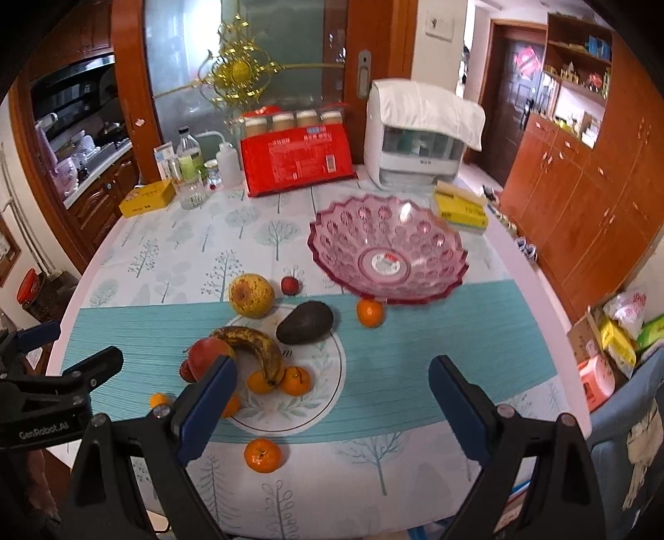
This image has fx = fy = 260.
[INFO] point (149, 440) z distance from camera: 0.05 m
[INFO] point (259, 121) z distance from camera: 0.50 m
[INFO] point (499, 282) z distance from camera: 0.45 m
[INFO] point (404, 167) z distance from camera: 0.57 m
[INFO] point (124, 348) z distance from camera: 0.33 m
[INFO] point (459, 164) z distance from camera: 0.58 m
